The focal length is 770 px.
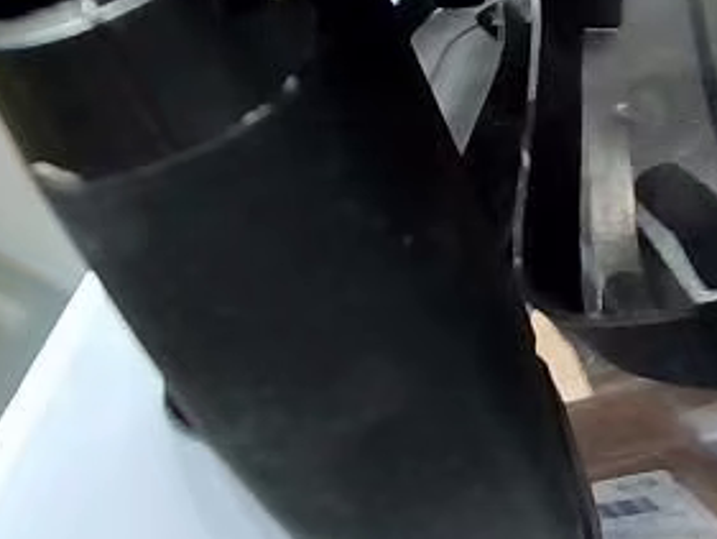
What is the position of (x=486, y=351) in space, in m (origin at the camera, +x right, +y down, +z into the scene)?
(0.013, 0.008, 0.076)

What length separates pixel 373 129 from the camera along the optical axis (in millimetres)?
64

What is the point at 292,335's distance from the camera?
0.07 m

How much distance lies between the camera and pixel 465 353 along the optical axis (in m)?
0.07

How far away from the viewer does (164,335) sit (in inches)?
2.70

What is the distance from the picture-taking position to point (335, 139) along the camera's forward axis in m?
0.06

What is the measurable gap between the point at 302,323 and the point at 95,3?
1.15 inches

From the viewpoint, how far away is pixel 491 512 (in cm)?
8.5

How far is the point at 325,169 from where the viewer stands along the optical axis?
0.06 metres

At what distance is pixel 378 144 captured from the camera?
64 millimetres

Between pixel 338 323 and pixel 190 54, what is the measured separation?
26mm

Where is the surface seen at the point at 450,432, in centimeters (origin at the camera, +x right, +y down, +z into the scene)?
(0.9, 1.6, 7.7)

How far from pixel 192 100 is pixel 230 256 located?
0.01m

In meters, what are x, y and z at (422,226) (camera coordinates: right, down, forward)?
(0.006, -0.004, 0.069)

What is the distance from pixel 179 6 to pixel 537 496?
0.207ft

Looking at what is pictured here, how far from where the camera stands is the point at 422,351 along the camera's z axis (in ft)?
0.24
